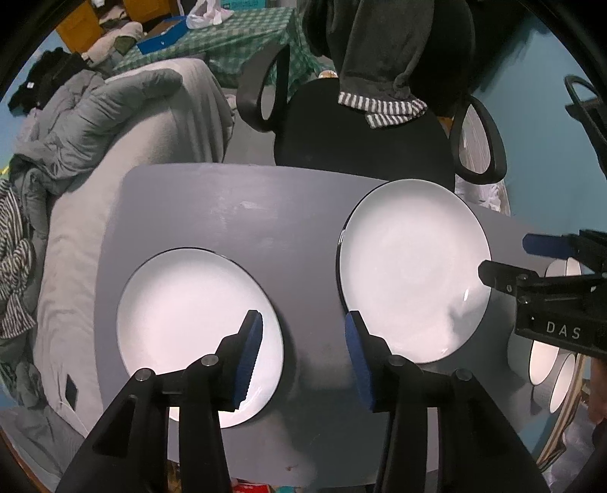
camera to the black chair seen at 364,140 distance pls approximately 50.0 centimetres
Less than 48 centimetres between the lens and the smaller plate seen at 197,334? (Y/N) Y
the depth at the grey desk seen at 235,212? approximately 22.9 centimetres
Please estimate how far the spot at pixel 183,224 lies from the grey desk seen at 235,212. approximately 6.1 centimetres
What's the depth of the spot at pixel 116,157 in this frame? approximately 49.7 centimetres
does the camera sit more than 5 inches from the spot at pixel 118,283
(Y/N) Y
